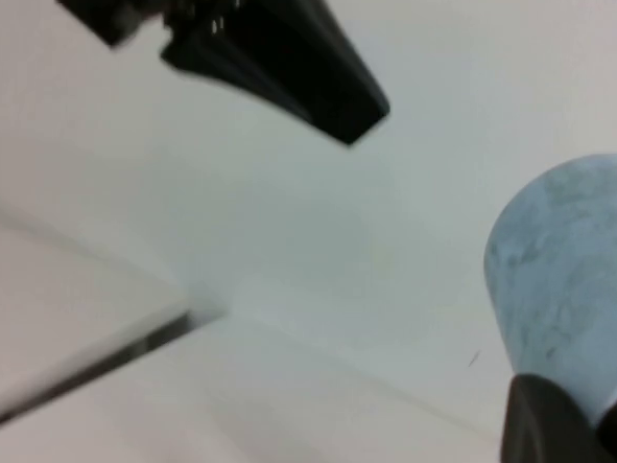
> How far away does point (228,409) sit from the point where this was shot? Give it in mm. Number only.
648
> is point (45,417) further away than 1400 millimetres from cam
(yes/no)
no
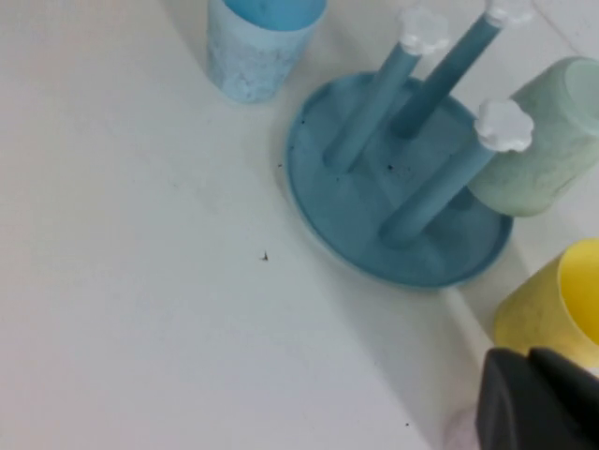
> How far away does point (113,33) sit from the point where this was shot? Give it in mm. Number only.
401
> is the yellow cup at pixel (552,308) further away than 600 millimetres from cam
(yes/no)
no
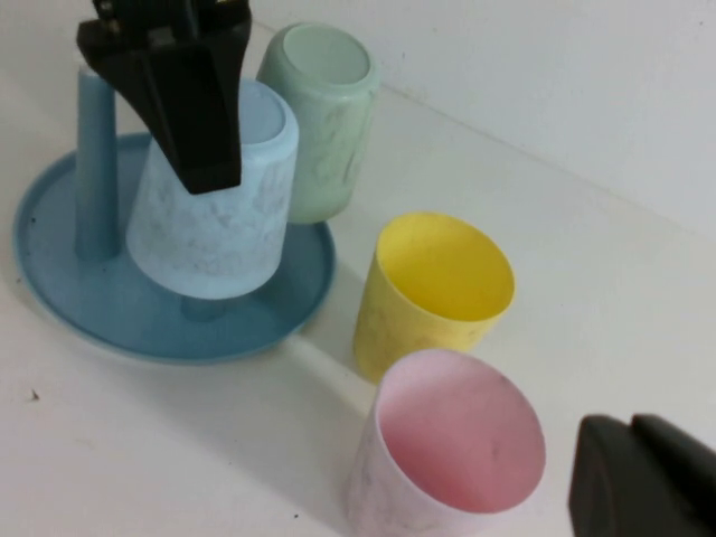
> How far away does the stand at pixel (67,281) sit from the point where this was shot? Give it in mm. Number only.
359
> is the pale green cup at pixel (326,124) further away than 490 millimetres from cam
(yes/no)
no
